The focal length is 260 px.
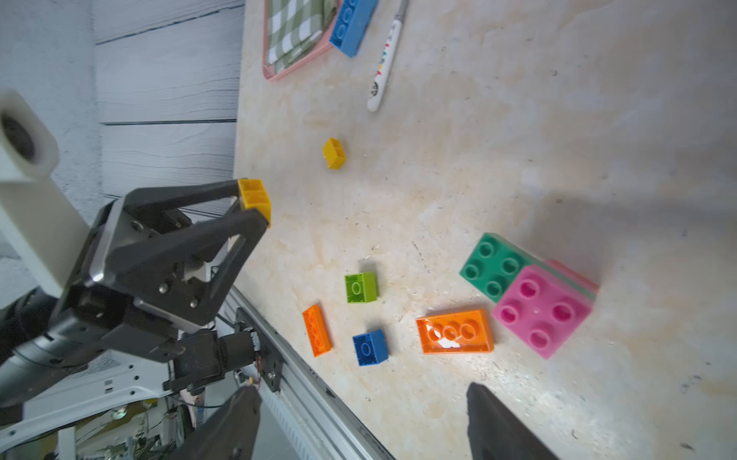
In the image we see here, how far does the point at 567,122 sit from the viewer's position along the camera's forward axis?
171mm

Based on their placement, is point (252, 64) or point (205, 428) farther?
point (252, 64)

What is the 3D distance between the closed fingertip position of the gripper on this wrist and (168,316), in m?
0.128

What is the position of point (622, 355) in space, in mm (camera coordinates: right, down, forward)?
(155, 62, 155)

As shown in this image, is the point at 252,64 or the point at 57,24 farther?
the point at 57,24

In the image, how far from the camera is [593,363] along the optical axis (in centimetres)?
16.2

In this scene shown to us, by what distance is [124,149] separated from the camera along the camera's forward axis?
587 millimetres

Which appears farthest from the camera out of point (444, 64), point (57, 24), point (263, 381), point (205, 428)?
point (57, 24)

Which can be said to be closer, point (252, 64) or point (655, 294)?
point (655, 294)

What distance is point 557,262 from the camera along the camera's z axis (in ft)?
0.570

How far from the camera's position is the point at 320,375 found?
31.5 cm

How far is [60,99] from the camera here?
0.517m

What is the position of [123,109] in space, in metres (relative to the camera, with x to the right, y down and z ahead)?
(-0.523, -0.276, 0.565)

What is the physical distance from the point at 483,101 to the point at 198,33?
612 millimetres

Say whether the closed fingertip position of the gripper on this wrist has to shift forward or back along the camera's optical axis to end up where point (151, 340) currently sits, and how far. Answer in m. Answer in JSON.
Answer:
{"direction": "forward", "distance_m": 0.057}

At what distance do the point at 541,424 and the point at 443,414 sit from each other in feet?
0.235

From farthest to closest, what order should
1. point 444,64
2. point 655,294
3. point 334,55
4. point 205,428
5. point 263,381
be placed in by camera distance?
1. point 263,381
2. point 334,55
3. point 444,64
4. point 655,294
5. point 205,428

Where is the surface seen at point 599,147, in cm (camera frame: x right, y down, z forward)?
(14.8, -5.7, 16.2)

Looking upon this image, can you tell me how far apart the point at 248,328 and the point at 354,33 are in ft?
1.385

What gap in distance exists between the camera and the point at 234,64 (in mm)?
460

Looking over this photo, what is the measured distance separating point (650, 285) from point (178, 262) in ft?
0.897

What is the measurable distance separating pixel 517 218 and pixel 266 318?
352 millimetres

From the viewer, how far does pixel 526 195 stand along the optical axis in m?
0.185

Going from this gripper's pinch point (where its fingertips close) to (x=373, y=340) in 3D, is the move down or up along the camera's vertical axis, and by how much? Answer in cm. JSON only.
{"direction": "down", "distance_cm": 3.6}

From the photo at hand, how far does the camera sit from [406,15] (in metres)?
0.246

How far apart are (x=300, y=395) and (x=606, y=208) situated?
14.09 inches

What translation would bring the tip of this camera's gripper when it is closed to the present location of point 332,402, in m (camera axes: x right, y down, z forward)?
(-0.037, 0.123, 0.209)
